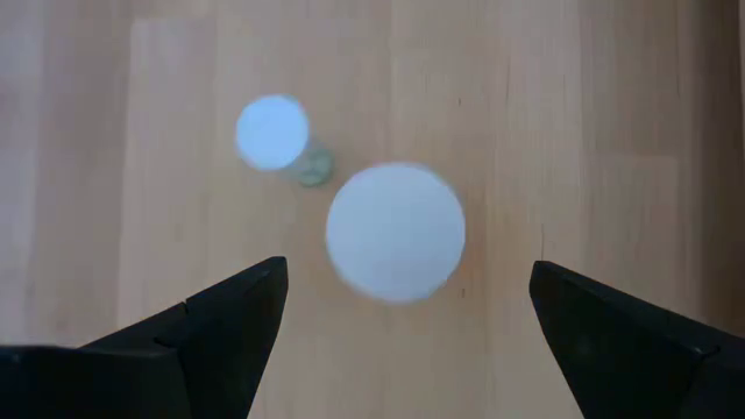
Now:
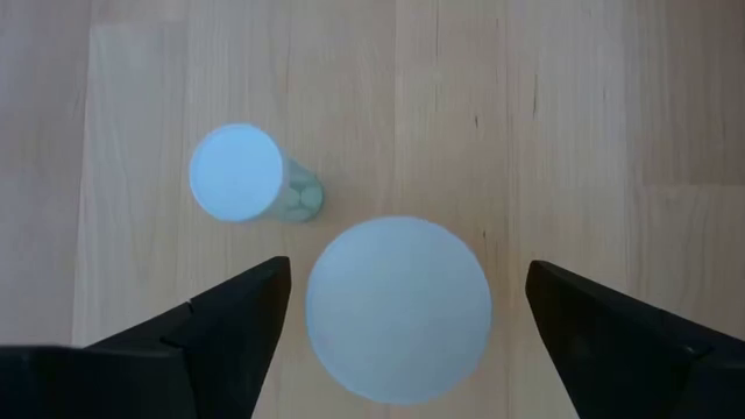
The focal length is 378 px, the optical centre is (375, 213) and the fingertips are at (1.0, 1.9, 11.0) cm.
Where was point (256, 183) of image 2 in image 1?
[287, 142]
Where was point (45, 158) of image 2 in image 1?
[93, 139]
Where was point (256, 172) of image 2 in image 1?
[287, 134]
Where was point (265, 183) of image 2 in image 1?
[294, 142]
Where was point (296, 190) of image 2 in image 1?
[310, 158]
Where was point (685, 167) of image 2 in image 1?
[628, 139]
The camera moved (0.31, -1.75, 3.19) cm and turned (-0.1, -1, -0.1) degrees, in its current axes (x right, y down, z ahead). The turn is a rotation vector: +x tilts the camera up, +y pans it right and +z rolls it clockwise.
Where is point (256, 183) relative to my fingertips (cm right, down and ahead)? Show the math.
In image 1: (287, 142)
Lens distortion: small
Corrected for the turn = (287, 142) rotated by (0.1, 1, 0.1) degrees = (294, 141)
Parallax in y = 141 - 183 = -42 px
Pixels from centre = 141 - 213 = -72 px
Depth = (focal length × move down - pixels from centre × move ahead) / parallax = (378 × (-1.75) - (-72) × 3.19) / (-42) = (-661.5 - (-229.68)) / (-42) = -431.82 / (-42) = 10.3 cm
Right of the camera = (x - centre x) × depth / focal length = (256 - 375) × 10.3 / 378 = -3.2 cm
Down from the camera = (y - centre y) × depth / focal length = (183 - 213) × 10.3 / 378 = -0.8 cm
From the fingertips = (right, down, depth) - fingertips = (-3.2, -0.8, 10.3) - (1.0, 1.9, 11.0) = (-4.2, -2.7, -0.7) cm
Is that point where the fingertips would close? no
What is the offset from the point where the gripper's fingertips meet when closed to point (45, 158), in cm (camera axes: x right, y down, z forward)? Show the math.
In image 1: (93, 139)
Lens distortion: small
Corrected for the turn = (93, 139) rotated by (0.1, 1, 0.1) degrees = (103, 139)
Parallax in x = 103 - 45 = 58 px
Pixels from centre = 103 - 375 = -272 px
Depth = (focal length × move right - pixels from centre × move ahead) / parallax = (378 × 0.31 - (-272) × 3.19) / 58 = (117.18 - (-867.68)) / 58 = 984.86 / 58 = 17.0 cm
Right of the camera ≈ -15.1 cm
Down from the camera ≈ -2.5 cm
From the fingertips = (right, down, depth) - fingertips = (-15.1, -2.5, 17.0) - (1.0, 1.9, 11.0) = (-16.1, -4.4, 6.0) cm
Is that point where the fingertips would close? no
